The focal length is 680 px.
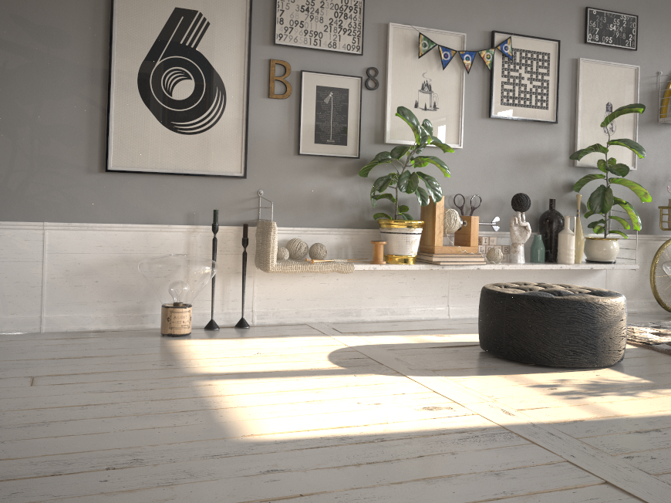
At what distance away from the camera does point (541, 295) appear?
3.29 meters

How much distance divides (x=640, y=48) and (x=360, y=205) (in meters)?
2.65

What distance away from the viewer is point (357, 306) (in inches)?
176

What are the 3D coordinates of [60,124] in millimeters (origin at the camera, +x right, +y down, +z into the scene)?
(-1516, -699, 3729)

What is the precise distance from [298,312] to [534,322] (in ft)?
5.16

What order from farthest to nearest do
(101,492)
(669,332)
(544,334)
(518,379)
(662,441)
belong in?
(669,332) → (544,334) → (518,379) → (662,441) → (101,492)

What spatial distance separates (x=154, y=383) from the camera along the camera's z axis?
2779mm

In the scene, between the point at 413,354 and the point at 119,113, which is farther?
the point at 119,113

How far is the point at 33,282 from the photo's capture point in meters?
3.74

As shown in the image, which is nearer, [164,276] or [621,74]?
[164,276]

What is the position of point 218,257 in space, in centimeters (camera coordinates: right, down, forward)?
(-70, 3, 410)

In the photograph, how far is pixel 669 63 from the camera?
5.31 metres

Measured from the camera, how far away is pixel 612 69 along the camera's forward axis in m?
5.07

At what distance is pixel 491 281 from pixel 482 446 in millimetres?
2769

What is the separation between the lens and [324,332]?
13.1 ft

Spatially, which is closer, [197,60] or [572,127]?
[197,60]

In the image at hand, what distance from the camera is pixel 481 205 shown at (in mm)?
4756

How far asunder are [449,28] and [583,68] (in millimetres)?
1148

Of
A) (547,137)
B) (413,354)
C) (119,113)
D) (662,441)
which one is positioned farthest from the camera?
(547,137)

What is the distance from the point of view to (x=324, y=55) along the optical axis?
4255 mm

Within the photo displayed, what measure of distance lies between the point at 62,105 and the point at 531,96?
312cm

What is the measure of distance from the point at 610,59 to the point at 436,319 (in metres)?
2.42

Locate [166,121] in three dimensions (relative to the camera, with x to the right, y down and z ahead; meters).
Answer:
(-0.98, -0.75, 3.91)
